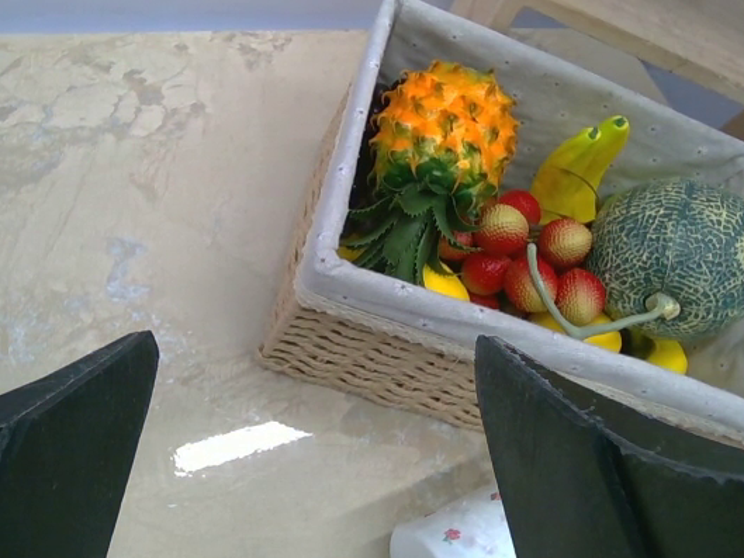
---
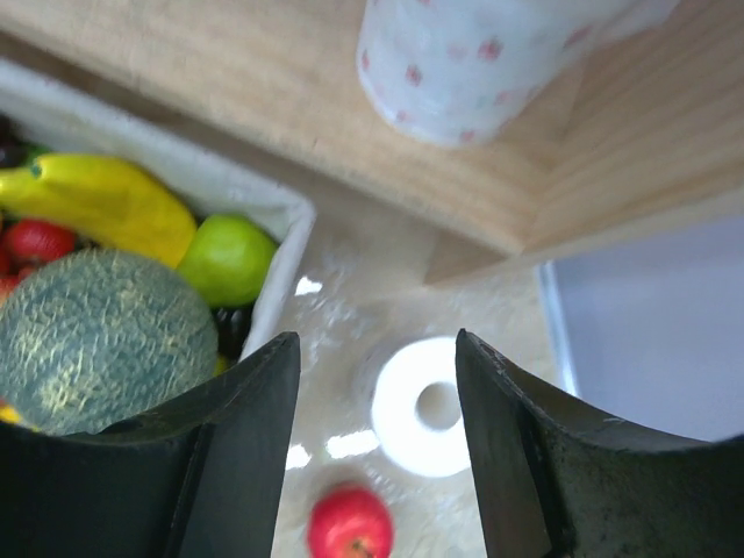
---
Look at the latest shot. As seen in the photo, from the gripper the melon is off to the left.
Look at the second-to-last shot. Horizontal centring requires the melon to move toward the left.
